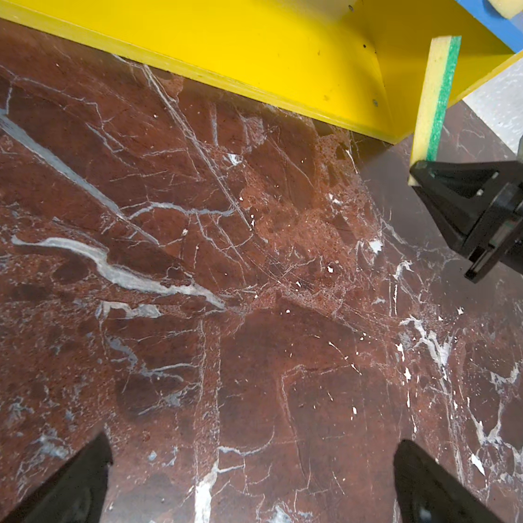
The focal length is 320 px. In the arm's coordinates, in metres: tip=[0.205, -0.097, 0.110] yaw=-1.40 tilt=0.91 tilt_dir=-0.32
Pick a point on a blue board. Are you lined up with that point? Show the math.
Blue board: at (512, 30)
Going straight down, the gripper lands at: (151, 426)
Gap right in the picture ~ 0.232 m
Gap up in the picture ~ 0.280 m
Picture right, in the arm's axes = (cos(yaw), sin(yaw)) = (cos(-1.40), sin(-1.40)) = (0.170, -0.985)
Picture up, in the arm's axes = (-sin(yaw), cos(yaw)) = (0.985, 0.170)
Move = gap right * picture right + gap up * picture up = 0.232 * (0.170, -0.985) + 0.280 * (0.985, 0.170) = (0.315, -0.181) m
Target = tip + move = (0.205, -0.097) + (0.315, -0.181) = (0.520, -0.278) m
Distance to move = sqrt(0.315**2 + (-0.181)**2) = 0.363 m
Lined up (within 0.02 m)? 0.363 >= 0.02, so no
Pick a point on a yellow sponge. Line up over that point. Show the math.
Yellow sponge: at (446, 45)
Going straight down, the gripper lands at: (151, 426)
Gap right in the picture ~ 0.187 m
Gap up in the picture ~ 0.269 m
Picture right, in the arm's axes = (cos(yaw), sin(yaw)) = (cos(-1.40), sin(-1.40)) = (0.170, -0.985)
Picture up, in the arm's axes = (-sin(yaw), cos(yaw)) = (0.985, 0.170)
Move = gap right * picture right + gap up * picture up = 0.187 * (0.170, -0.985) + 0.269 * (0.985, 0.170) = (0.297, -0.138) m
Target = tip + move = (0.205, -0.097) + (0.297, -0.138) = (0.502, -0.235) m
Distance to move = sqrt(0.297**2 + (-0.138)**2) = 0.327 m
Already lined up (within 0.02 m)? 0.327 >= 0.02, so no
